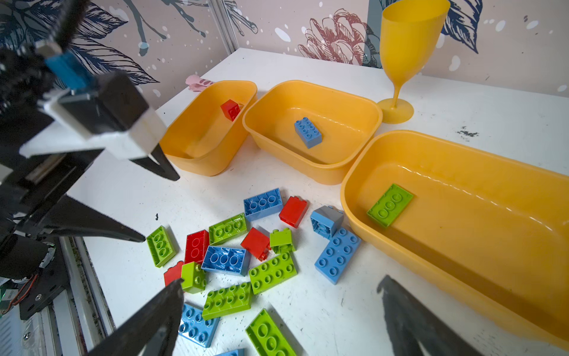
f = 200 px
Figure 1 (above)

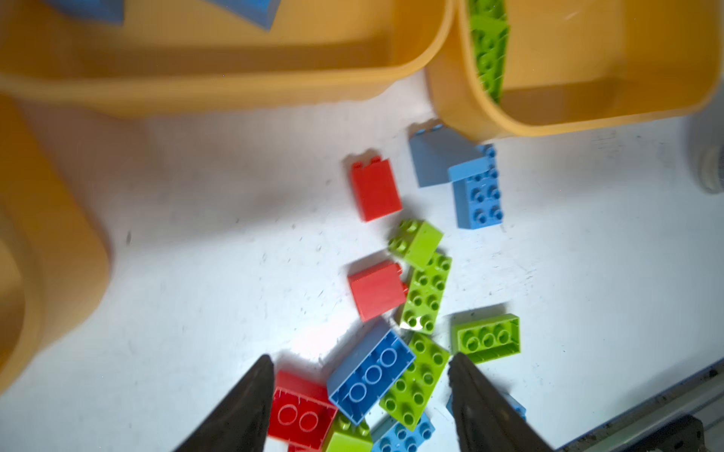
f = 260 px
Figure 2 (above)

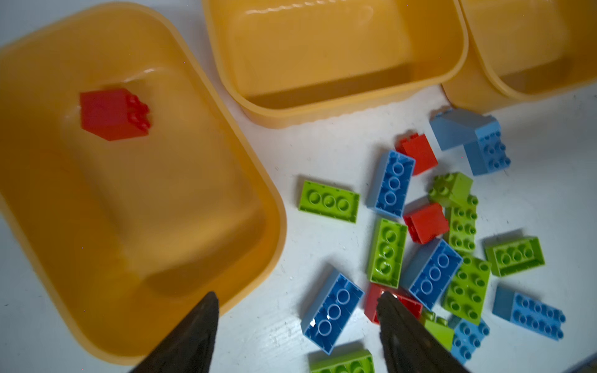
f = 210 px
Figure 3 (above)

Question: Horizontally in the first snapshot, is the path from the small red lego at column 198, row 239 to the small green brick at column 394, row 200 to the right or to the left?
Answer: right

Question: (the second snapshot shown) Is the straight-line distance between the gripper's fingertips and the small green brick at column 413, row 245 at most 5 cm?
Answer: no

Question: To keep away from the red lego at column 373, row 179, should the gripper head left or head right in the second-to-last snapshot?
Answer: left

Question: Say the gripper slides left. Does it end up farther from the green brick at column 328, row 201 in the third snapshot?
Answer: yes

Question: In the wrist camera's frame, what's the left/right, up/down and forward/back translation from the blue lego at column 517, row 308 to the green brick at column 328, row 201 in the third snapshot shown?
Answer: 20.8 cm to the left, then 11.1 cm up, then 0.0 cm forward

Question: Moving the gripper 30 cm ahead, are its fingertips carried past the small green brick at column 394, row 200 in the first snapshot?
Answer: yes

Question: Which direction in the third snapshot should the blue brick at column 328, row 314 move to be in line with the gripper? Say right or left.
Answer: left

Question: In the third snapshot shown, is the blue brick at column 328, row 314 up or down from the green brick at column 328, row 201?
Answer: down

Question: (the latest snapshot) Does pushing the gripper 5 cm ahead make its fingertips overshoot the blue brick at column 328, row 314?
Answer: no

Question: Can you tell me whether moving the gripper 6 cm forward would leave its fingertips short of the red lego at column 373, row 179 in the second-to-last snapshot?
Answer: yes

